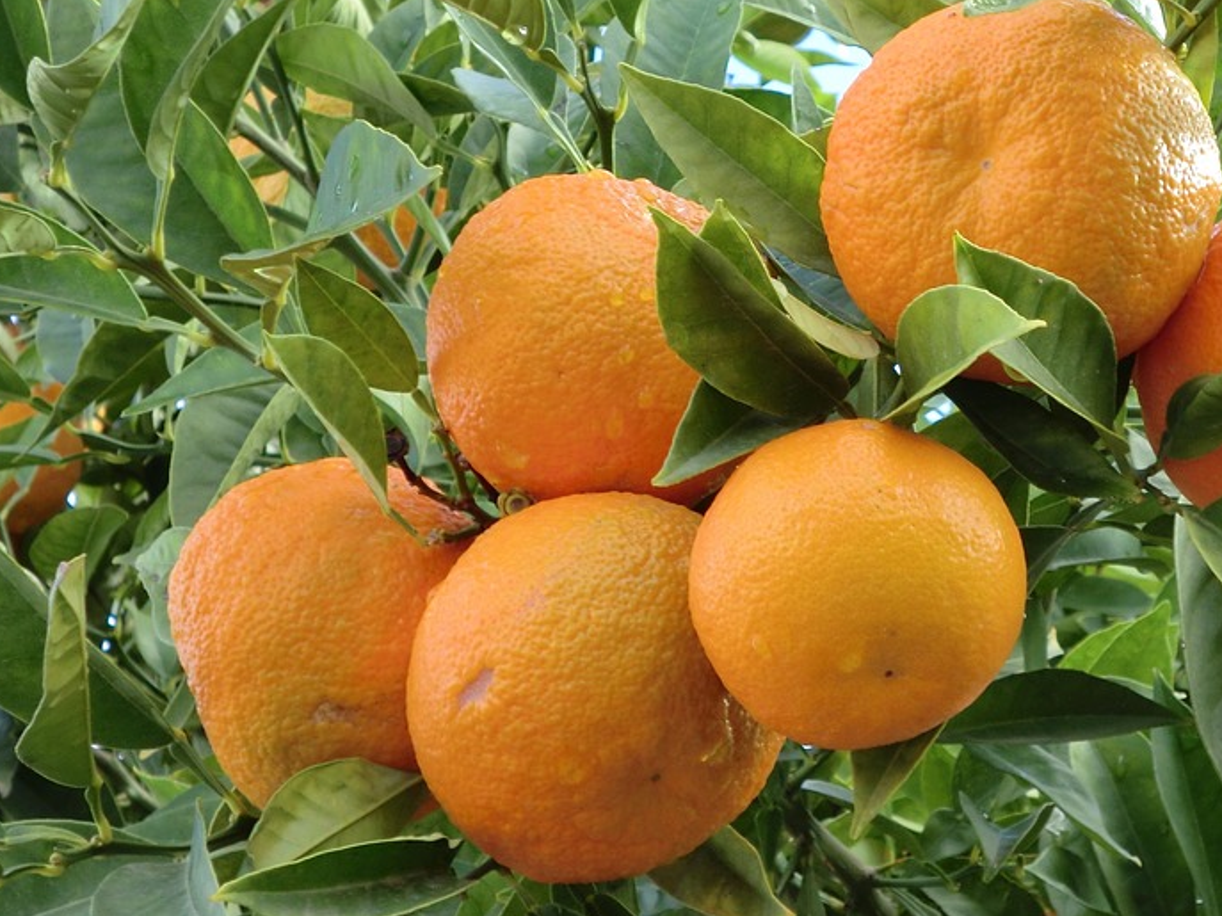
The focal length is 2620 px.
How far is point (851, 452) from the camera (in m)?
0.47
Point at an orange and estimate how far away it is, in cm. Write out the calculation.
Location: (1023, 162)
Endpoints: (831, 155), (1219, 166)
Size in the image = sqrt((1219 - 831)^2 + (166 - 155)^2) = 388 px
Real size: about 7.2 cm
Depth = focal length * real size / size in the image = 2620 * 7.2 / 388 = 48.6 cm
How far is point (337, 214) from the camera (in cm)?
54.3
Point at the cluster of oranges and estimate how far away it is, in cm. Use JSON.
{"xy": [831, 520], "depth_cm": 46.3}
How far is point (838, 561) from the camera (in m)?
0.46
